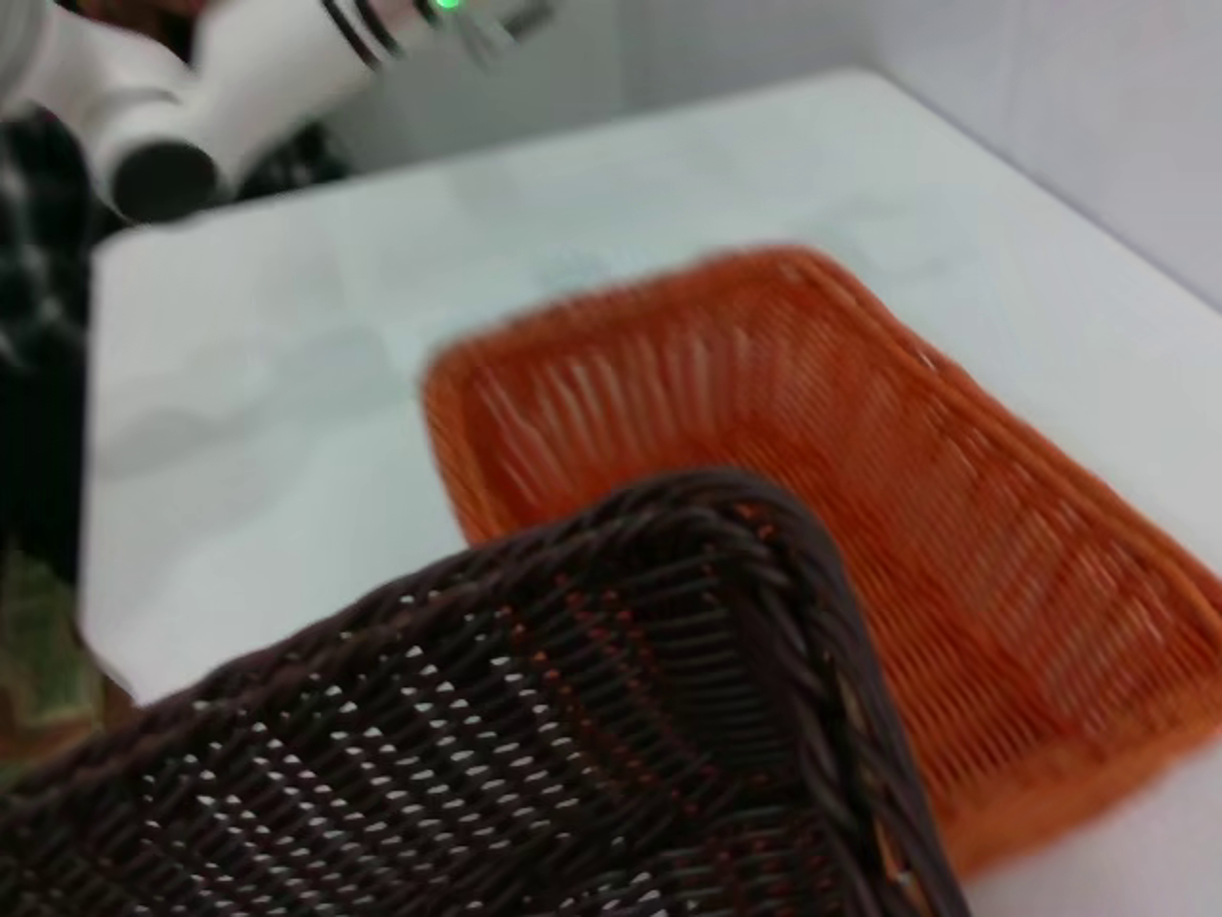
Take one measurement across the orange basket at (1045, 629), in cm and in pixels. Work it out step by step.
Physical size ≈ 33.2 cm
Opposite edges: (529, 317), (1173, 755)
Apparent size = √((1173 - 529)² + (755 - 317)²) = 779 px
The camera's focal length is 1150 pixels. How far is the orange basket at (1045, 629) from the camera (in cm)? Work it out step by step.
Depth = focal length × physical size / apparent size = 1150 × 33.2 / 779 = 49.0 cm
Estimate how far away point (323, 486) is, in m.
0.606
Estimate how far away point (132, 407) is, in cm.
67.4
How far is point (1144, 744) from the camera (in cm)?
37.1
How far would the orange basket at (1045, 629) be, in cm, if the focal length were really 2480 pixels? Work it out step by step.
Depth = focal length × physical size / apparent size = 2480 × 33.2 / 779 = 105.7 cm
